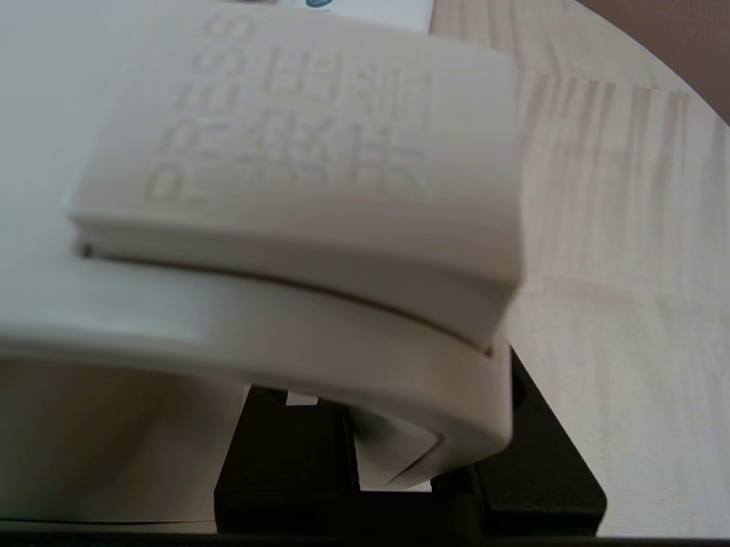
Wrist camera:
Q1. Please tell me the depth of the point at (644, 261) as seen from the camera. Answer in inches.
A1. Roughly 9.5 inches from the viewpoint.

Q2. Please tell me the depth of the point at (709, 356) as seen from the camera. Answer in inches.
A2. Roughly 8.8 inches from the viewpoint.

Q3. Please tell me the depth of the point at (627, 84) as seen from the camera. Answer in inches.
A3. Roughly 11.2 inches from the viewpoint.

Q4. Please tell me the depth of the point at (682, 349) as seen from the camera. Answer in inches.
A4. Roughly 8.9 inches from the viewpoint.

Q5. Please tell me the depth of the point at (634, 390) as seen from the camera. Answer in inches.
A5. Roughly 8.6 inches from the viewpoint.

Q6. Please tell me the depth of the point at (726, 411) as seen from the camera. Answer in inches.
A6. Roughly 8.5 inches from the viewpoint.

